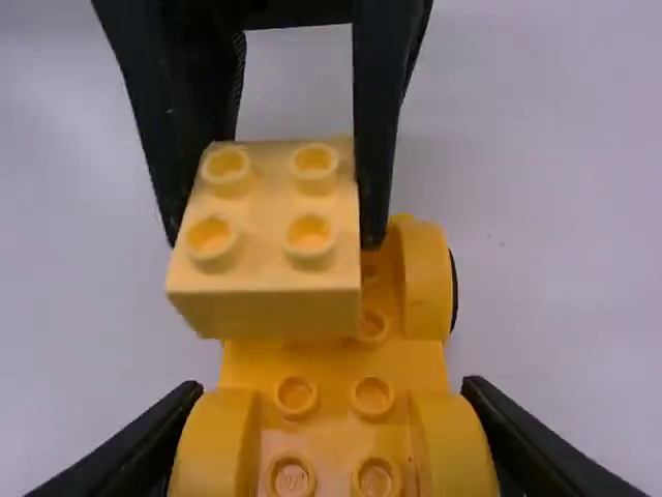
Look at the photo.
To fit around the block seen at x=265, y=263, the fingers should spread 3.2 centimeters.
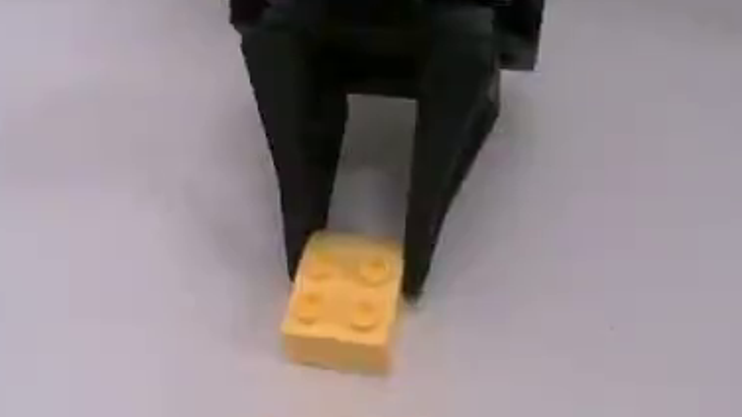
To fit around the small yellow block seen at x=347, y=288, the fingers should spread 3.2 centimeters.
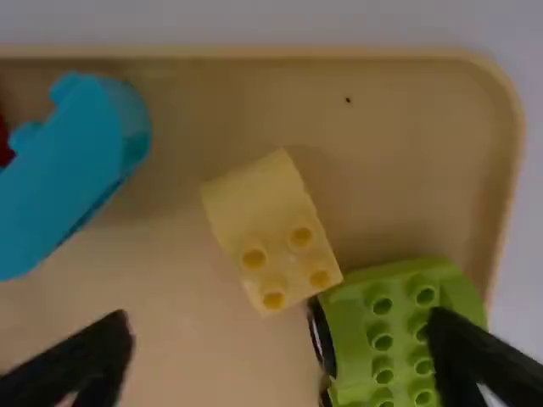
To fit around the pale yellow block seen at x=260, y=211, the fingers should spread 3.2 centimeters.
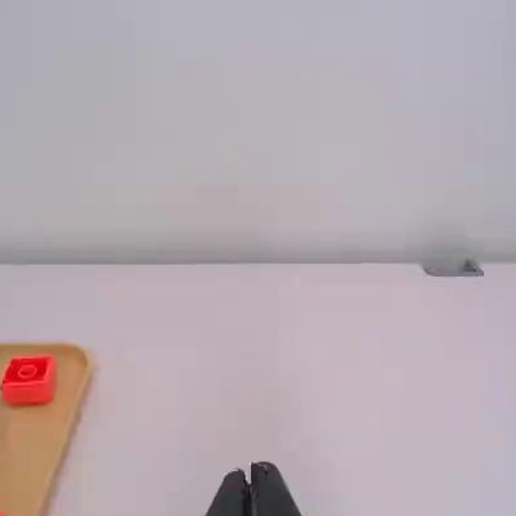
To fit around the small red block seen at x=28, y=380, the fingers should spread 3.9 centimeters.
